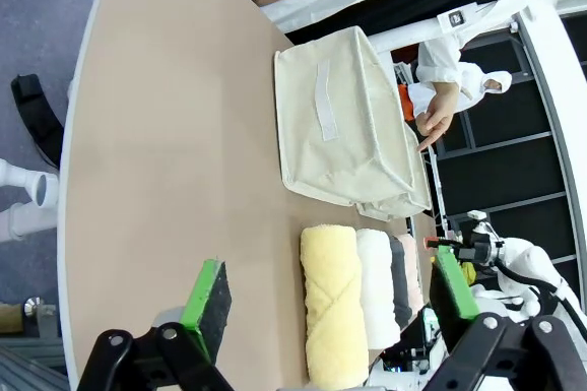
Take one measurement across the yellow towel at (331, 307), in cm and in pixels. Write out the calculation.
Real span ≈ 6.9 cm
Edge pixels: (307, 309), (360, 305)
Span in the image = √((360 − 307)² + (309 − 305)²) = 53 px
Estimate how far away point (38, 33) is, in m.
0.913
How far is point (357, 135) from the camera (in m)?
0.469
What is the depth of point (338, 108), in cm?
48.5
